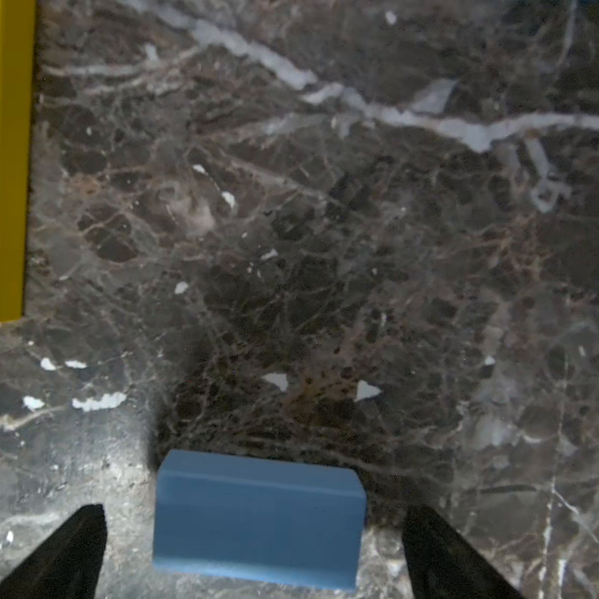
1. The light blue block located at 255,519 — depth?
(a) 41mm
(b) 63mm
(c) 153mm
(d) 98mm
d
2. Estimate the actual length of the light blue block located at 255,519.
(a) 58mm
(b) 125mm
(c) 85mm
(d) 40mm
a
